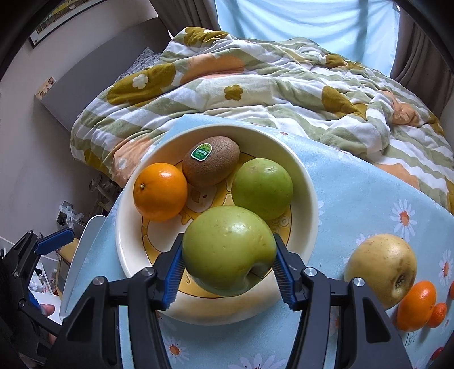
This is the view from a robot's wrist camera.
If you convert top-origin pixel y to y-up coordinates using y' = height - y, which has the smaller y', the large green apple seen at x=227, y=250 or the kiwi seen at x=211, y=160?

the large green apple

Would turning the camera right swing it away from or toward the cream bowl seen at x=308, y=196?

toward

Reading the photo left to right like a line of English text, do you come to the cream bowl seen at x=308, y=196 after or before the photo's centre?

after

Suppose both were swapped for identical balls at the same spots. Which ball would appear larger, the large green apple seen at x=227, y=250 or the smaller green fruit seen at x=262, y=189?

the large green apple

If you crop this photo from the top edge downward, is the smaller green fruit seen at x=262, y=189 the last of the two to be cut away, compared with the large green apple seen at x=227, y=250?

no

